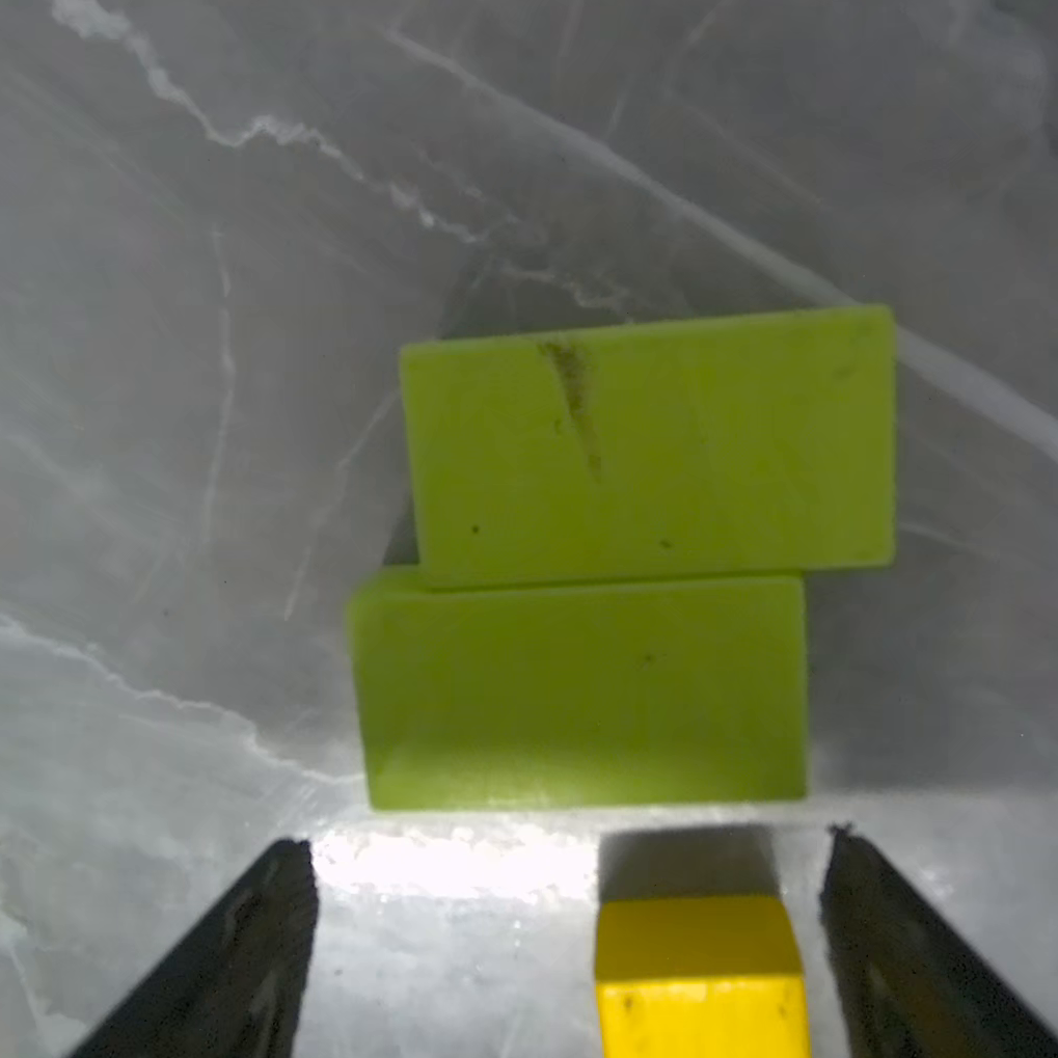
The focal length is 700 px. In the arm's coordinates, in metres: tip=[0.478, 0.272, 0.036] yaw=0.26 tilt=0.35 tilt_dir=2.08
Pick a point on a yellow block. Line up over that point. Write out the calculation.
Yellow block: pixel (700, 992)
Spot straight below the gripper: (551, 810)
Gap right in the image ≈ 0.023 m
Gap up in the image ≈ -0.016 m
Image right, in the arm's axes = (cos(yaw), sin(yaw)) = (cos(0.26), sin(0.26)) = (0.966, 0.257)
Image up, in the arm's axes = (-sin(yaw), cos(yaw)) = (-0.257, 0.966)
Move = gap right * image right + gap up * image up = 0.023 * (0.966, 0.257) + (-0.016) * (-0.257, 0.966) = (0.026, -0.010) m
New position = tip + move = (0.478, 0.272) + (0.026, -0.010) = (0.504, 0.262) m
Distance to move = sqrt(0.026^2 + (-0.010)^2) = 0.028 m
Lined up to begin with (within 0.02 m)? 0.028 >= 0.02, so no
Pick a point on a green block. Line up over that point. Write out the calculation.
Green block: pixel (652, 451)
Spot straight below the gripper: (551, 810)
Gap right in the image ≈ 0.014 m
Gap up in the image ≈ 0.055 m
Image right, in the arm's axes = (cos(yaw), sin(yaw)) = (cos(0.26), sin(0.26)) = (0.966, 0.257)
Image up, in the arm's axes = (-sin(yaw), cos(yaw)) = (-0.257, 0.966)
Move = gap right * image right + gap up * image up = 0.014 * (0.966, 0.257) + 0.055 * (-0.257, 0.966) = (-0.001, 0.057) m
New position = tip + move = (0.478, 0.272) + (-0.001, 0.057) = (0.477, 0.329) m
Distance to move = sqrt((-0.001)^2 + 0.057^2) = 0.057 m
Lined up to begin with (within 0.02 m)? 0.057 >= 0.02, so no
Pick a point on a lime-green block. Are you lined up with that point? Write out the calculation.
Lime-green block: pixel (603, 693)
Spot straight below the gripper: (551, 810)
Gap right in the image ≈ 0.008 m
Gap up in the image ≈ 0.026 m
Image right, in the arm's axes = (cos(yaw), sin(yaw)) = (cos(0.26), sin(0.26)) = (0.966, 0.257)
Image up, in the arm's axes = (-sin(yaw), cos(yaw)) = (-0.257, 0.966)
Move = gap right * image right + gap up * image up = 0.008 * (0.966, 0.257) + 0.026 * (-0.257, 0.966) = (0.001, 0.027) m
New position = tip + move = (0.478, 0.272) + (0.001, 0.027) = (0.479, 0.299) m
Distance to move = sqrt(0.001^2 + 0.027^2) = 0.027 m
Lined up (within 0.02 m)? 0.027 >= 0.02, so no
